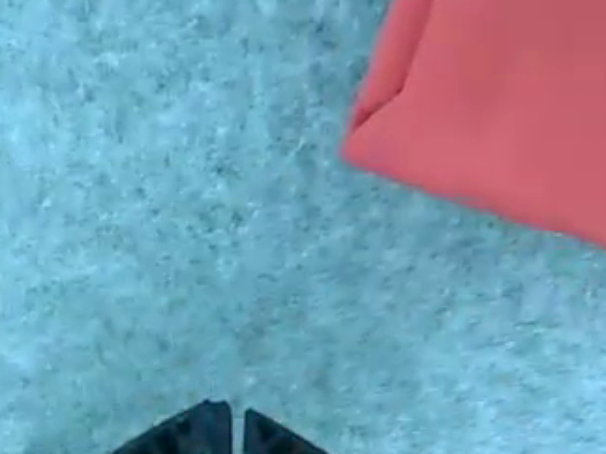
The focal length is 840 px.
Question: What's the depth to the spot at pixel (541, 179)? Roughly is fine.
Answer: 18 cm

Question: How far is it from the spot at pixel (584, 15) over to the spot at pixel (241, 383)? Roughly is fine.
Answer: 12 cm

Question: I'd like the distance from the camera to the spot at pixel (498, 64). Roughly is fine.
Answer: 16 cm

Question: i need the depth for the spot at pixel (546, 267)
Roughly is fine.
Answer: 20 cm

